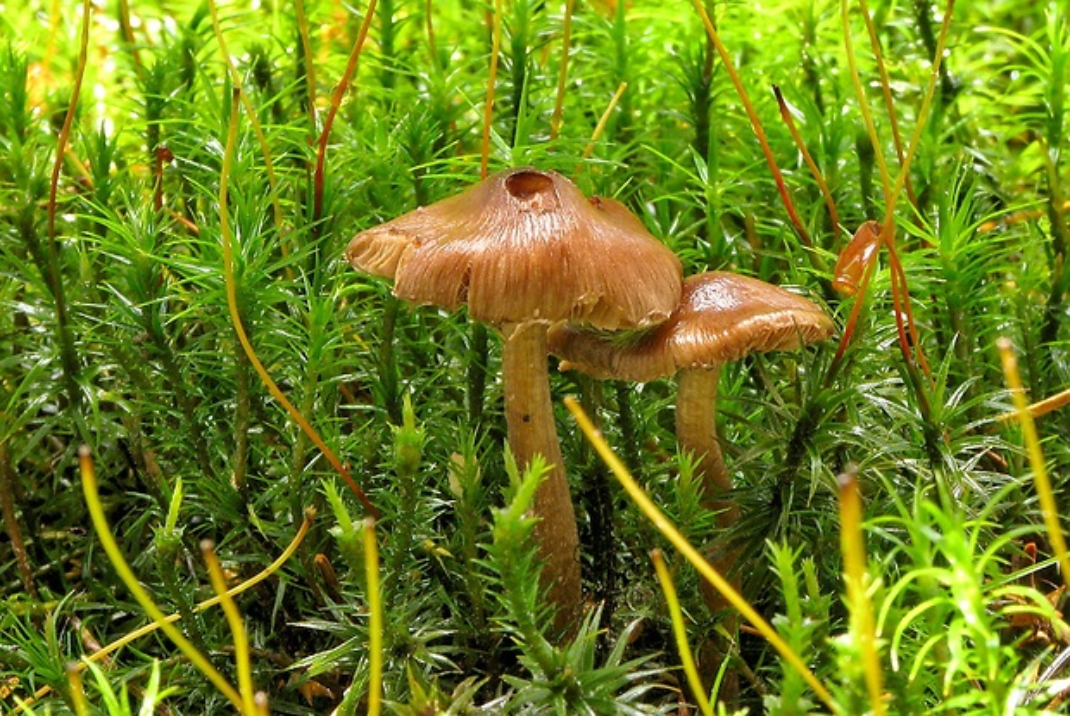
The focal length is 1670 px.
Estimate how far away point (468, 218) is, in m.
0.195
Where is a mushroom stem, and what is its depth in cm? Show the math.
Location: (547, 445)
Opposite edges: (520, 325), (572, 621)
Size in the image = √((572 − 520)² + (621 − 325)²) = 301 px
Physical size ≈ 3.7 cm
Distance = focal length × physical size / size in the image = 1670 × 3.7 / 301 = 20.5 cm
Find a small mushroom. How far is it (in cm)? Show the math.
Location: (525, 292)
Opposite edges: (501, 175), (573, 623)
Size in the image = √((573 − 501)² + (623 − 175)²) = 454 px
Physical size ≈ 5.2 cm
Distance = focal length × physical size / size in the image = 1670 × 5.2 / 454 = 19.1 cm
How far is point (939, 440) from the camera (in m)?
0.197
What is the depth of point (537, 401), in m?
0.207
